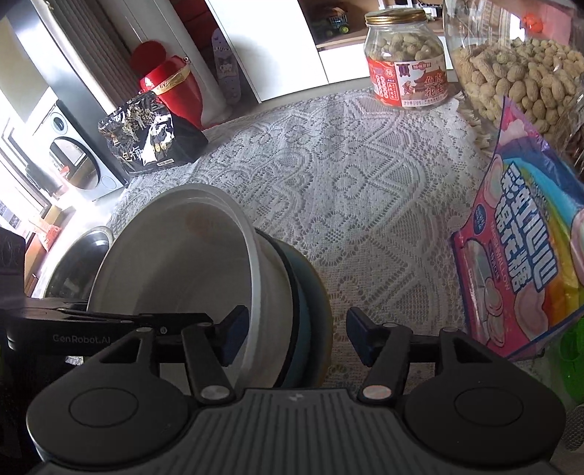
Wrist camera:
Which of the candy bag @ (524, 249) and pixel (459, 293) is the camera farther from? Return JSON.

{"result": "pixel (459, 293)"}

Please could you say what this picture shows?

The picture shows a black robotic gripper near a tipped bowl on a grey patterned surface, with jars and colourful packaging around it.

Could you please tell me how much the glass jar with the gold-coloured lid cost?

I'm sorry, but I can't tell the jar's price from this photo.

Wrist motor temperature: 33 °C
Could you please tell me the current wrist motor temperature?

The wrist motor temperature is 33 °C.

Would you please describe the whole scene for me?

A light-coloured bowl, tipped on its side with other rounded pieces behind it, sits close to a black gripper over a grey patterned surface. Around it are a glass jar with a gold-coloured lid, a larger clear container of nut-like pieces, a colourful printed bag and a dark patterned item. A front-loading machine with a round door stands in the background on the left.

